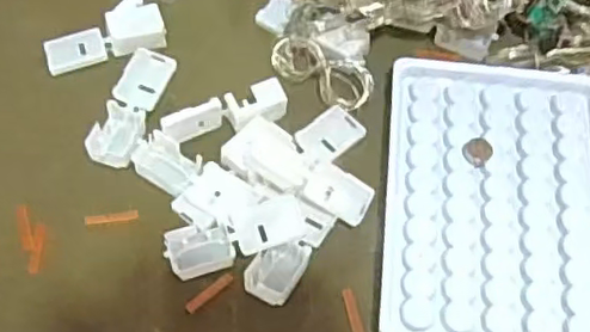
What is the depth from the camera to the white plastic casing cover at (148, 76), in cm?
34.2
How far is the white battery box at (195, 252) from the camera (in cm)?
30.8
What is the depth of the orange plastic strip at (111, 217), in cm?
31.8
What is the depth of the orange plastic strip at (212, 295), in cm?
30.6
